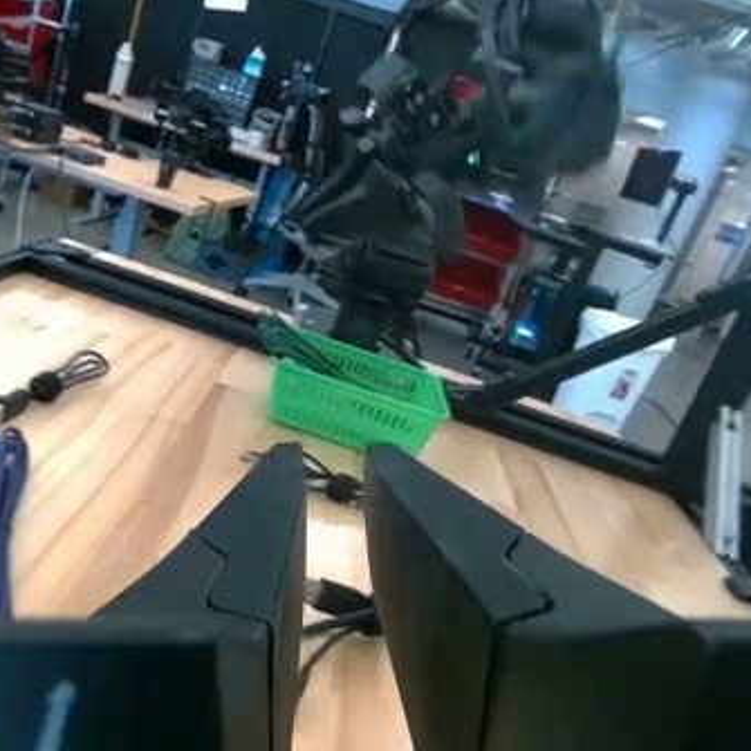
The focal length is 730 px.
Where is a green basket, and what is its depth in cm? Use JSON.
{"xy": [388, 411], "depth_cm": 59.2}
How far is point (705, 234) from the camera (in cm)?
462.0
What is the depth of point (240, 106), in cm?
445.9
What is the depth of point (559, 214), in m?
3.765
